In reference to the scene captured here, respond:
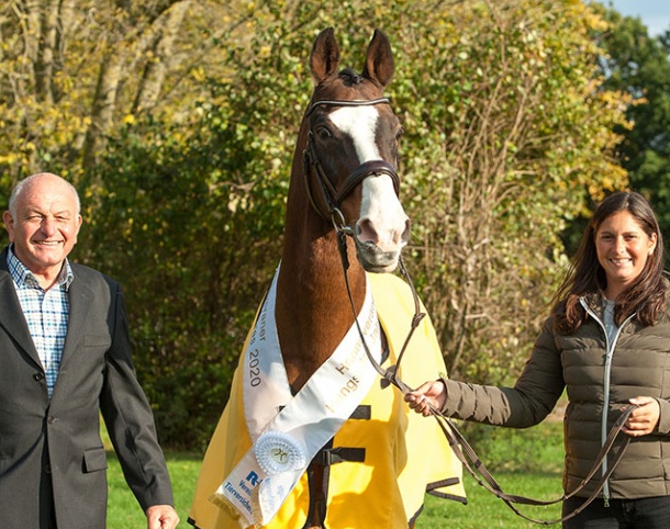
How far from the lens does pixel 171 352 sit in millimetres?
10779

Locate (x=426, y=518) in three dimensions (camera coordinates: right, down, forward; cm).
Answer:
(71, 196, 762)

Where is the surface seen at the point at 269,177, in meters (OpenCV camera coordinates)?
(-0.61, -0.82, 9.24)

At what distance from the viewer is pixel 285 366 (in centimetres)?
370

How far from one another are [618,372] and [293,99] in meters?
6.58

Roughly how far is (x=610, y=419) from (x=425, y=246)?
19.4 feet

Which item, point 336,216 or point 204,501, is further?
point 204,501

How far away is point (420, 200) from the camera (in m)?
9.16

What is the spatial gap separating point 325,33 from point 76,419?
1.72 m

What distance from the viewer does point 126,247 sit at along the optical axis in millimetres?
10715

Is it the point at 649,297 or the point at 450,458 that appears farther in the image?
the point at 450,458

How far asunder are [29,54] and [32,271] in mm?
10441

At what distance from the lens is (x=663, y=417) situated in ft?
10.6

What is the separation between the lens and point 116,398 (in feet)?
11.5

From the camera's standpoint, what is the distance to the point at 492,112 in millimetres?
9885

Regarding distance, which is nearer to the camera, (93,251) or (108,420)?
(108,420)

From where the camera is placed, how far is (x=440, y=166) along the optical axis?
9.40 m

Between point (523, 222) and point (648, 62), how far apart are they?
26445mm

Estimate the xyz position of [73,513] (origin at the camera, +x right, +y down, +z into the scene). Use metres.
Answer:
(-0.86, 0.82, 3.25)

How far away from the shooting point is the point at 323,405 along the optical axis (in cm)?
361

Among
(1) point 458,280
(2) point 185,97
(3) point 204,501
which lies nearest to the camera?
(3) point 204,501

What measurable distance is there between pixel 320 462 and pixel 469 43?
6.85 meters

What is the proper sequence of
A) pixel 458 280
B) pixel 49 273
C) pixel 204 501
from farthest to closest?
pixel 458 280
pixel 204 501
pixel 49 273
